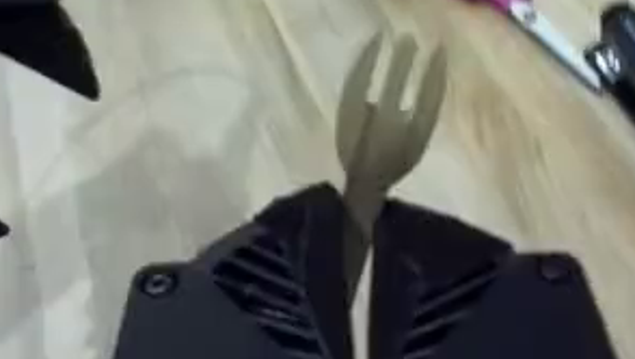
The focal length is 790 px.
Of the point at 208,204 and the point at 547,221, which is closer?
the point at 547,221

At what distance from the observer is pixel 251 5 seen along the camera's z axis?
0.749m

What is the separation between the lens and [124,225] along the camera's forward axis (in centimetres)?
67.1

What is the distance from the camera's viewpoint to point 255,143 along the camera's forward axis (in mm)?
666

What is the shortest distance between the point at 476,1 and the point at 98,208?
36.8 cm

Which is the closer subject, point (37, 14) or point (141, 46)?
point (37, 14)

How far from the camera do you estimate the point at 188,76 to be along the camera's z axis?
73.0 cm

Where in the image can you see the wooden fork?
[387,122]

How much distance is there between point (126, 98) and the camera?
74.5 centimetres

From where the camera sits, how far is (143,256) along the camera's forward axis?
0.648 meters

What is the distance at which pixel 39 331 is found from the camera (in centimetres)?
64.6

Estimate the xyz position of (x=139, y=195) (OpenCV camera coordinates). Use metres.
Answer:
(-0.151, 0.013, 0.682)

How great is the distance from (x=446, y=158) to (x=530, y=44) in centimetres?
11.9

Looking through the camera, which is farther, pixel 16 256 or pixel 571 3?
pixel 16 256

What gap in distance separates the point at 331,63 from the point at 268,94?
61 millimetres

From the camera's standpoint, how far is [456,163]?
590 millimetres

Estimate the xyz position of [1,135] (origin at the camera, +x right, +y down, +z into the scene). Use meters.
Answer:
(-0.305, -0.044, 0.778)

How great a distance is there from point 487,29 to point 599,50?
98 mm
